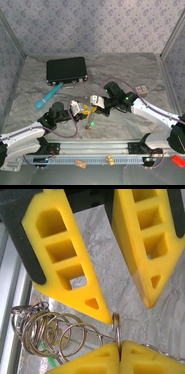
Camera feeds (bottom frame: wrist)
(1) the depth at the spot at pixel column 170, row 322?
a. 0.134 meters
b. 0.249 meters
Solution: b
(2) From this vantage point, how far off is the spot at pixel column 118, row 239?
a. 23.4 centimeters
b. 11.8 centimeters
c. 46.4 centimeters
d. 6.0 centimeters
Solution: b
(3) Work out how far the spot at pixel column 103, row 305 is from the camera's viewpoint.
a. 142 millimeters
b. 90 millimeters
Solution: b
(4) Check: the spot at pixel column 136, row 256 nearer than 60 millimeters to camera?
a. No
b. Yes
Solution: a
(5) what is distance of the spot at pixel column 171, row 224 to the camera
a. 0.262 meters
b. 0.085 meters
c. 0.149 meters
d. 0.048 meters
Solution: b
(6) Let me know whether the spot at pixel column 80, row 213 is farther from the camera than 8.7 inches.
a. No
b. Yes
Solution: b
